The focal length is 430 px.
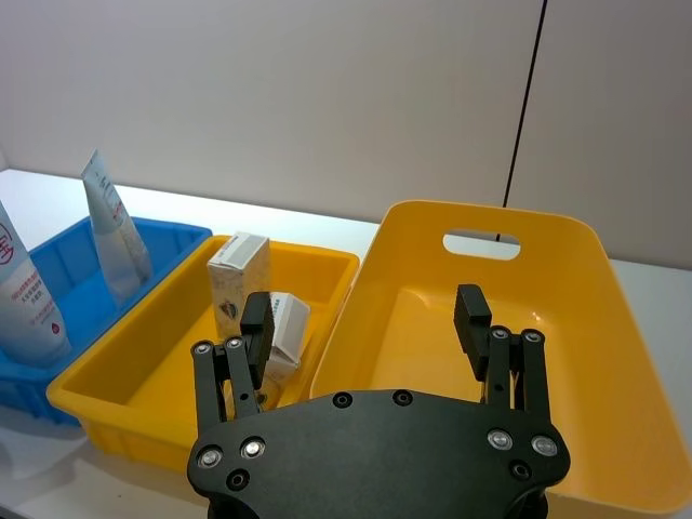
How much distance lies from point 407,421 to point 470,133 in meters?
0.484

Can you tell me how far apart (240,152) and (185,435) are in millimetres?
487

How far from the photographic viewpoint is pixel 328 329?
0.364 m

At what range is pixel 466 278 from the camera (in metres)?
0.481

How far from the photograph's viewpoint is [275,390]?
30.2cm

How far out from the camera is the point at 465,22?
0.465 m

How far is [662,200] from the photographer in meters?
0.496

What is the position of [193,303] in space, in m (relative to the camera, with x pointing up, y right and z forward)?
(-0.048, -0.166, 0.455)

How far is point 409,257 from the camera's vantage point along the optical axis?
19.05 inches

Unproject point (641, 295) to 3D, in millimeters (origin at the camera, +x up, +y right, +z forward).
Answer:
(-44, 354, 507)

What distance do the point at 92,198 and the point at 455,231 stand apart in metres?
0.455

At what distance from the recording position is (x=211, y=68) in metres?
0.603

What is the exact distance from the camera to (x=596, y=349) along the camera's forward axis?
1.142ft

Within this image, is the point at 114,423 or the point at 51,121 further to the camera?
the point at 51,121

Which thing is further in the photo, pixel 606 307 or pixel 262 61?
pixel 262 61

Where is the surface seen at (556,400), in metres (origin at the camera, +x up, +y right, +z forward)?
(-0.128, 0.188, 0.381)

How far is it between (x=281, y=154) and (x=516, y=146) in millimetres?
331

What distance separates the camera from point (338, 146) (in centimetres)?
60.4

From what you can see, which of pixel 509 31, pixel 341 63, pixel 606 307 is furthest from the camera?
pixel 341 63

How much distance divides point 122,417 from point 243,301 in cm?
12.1

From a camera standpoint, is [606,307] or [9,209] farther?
[9,209]

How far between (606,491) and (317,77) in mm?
530

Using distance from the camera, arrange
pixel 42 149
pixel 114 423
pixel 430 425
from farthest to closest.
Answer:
pixel 42 149
pixel 114 423
pixel 430 425
